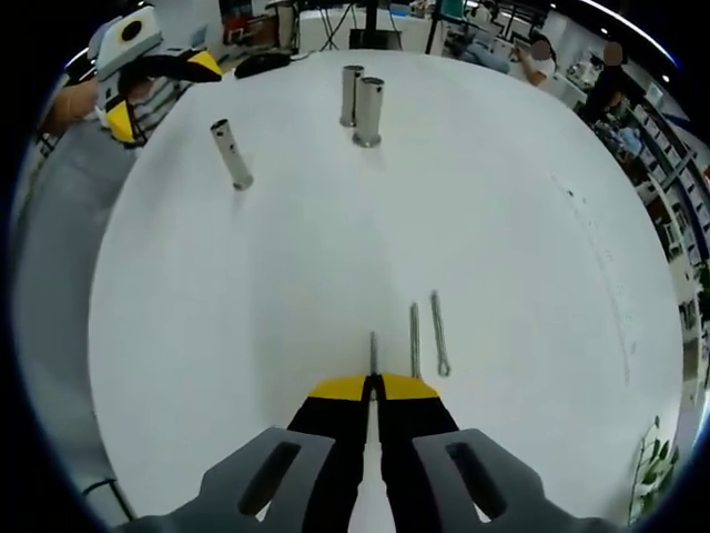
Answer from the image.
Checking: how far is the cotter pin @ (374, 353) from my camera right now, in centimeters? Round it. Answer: Roughly 13 centimeters from the viewpoint.
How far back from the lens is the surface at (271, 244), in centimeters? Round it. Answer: Approximately 15 centimeters.
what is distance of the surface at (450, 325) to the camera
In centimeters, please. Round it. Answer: 14 centimeters, roughly.
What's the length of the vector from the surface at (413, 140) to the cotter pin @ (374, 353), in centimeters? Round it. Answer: Just about 20 centimeters.
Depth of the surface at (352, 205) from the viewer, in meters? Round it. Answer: Estimated at 0.17 meters.
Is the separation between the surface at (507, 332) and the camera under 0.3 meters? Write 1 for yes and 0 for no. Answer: 1
